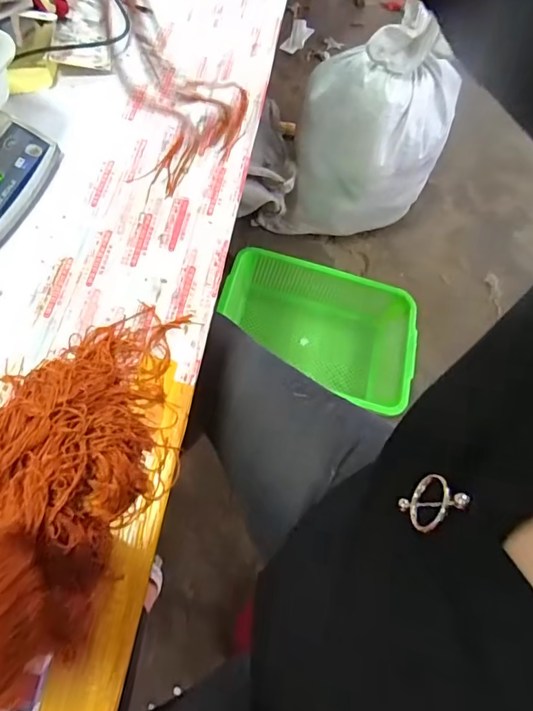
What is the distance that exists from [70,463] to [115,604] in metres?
0.125

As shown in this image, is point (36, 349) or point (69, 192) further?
point (69, 192)

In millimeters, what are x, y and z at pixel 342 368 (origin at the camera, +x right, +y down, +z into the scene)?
(184, 19, 1233)

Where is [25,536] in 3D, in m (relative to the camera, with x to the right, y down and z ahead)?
(-0.193, 0.138, 0.381)

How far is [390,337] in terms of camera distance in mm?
1210

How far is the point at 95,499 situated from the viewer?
439 mm

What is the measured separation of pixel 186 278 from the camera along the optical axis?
544 millimetres

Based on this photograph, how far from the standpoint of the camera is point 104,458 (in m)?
0.438

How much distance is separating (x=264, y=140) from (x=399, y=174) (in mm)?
378

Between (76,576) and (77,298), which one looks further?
(77,298)

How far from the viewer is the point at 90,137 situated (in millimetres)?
592

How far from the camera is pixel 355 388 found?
1.223 m

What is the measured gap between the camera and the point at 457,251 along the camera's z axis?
1417 mm

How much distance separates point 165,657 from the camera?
1.016m

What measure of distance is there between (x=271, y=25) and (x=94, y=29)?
306 mm

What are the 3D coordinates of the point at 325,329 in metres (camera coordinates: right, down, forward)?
(0.146, -0.081, 1.233)

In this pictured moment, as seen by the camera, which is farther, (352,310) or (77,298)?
(352,310)

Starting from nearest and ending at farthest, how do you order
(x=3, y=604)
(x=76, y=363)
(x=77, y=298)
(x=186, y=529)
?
(x=3, y=604) < (x=76, y=363) < (x=77, y=298) < (x=186, y=529)

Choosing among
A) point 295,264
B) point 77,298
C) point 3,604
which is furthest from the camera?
point 295,264

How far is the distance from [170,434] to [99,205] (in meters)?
0.306

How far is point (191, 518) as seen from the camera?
105.4 centimetres

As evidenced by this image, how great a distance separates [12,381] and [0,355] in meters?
0.034

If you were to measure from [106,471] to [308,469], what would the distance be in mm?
288
